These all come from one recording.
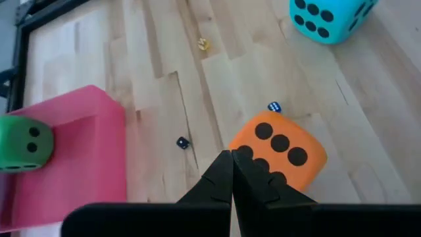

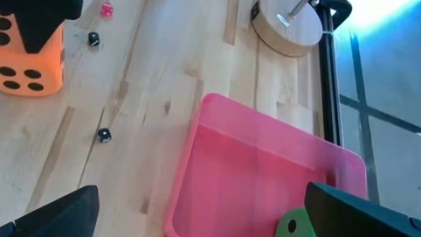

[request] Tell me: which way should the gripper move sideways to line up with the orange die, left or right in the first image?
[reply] right
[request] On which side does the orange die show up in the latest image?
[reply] left
